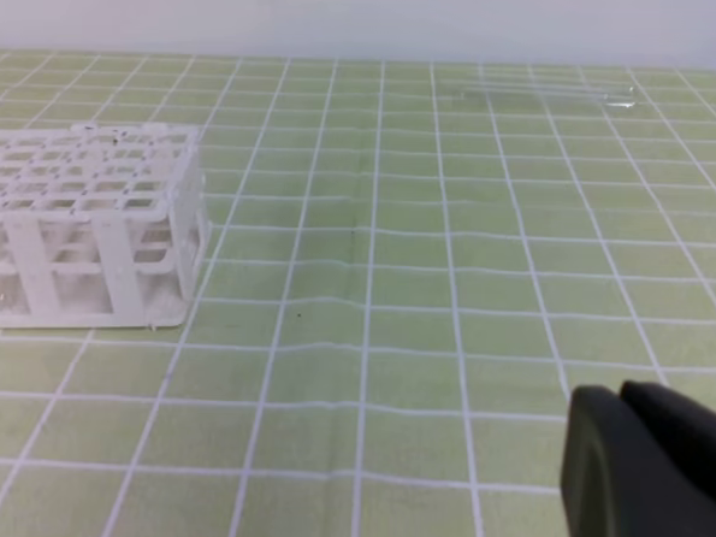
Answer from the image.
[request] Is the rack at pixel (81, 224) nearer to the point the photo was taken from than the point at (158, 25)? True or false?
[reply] True
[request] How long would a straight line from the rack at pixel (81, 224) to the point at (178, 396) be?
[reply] roughly 0.090 m
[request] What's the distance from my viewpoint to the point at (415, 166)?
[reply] 0.532 m.
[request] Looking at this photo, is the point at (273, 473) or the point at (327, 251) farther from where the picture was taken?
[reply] Farther: the point at (327, 251)
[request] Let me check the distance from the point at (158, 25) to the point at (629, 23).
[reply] 0.455 m or so.
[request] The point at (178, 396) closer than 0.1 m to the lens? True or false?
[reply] False
